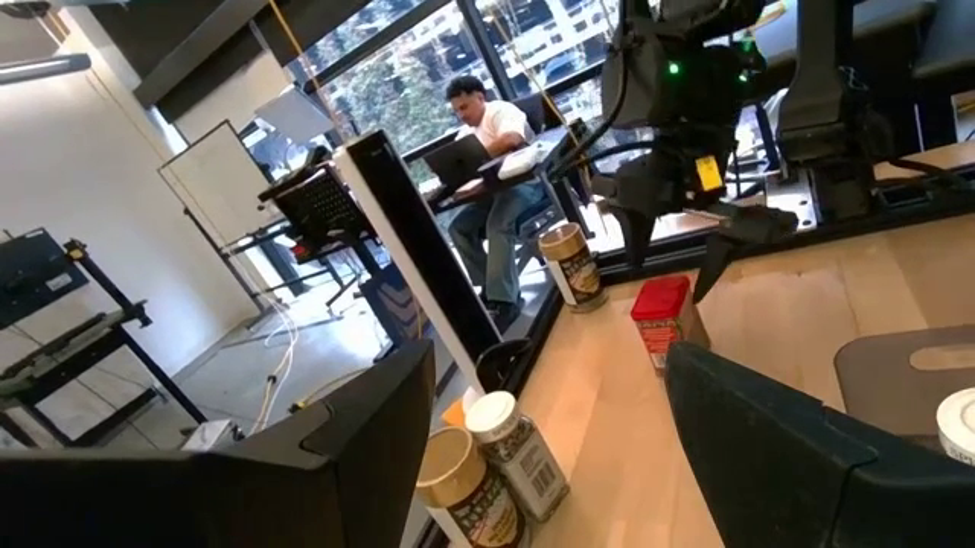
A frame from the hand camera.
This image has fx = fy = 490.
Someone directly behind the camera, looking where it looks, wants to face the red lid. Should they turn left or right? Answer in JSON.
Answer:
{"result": "right"}
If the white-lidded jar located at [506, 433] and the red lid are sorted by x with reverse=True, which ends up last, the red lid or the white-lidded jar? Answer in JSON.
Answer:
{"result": "the white-lidded jar"}
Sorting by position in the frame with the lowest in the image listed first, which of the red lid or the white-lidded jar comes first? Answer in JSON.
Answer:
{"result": "the white-lidded jar"}
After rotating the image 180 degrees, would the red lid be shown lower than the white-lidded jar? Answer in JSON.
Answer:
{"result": "yes"}
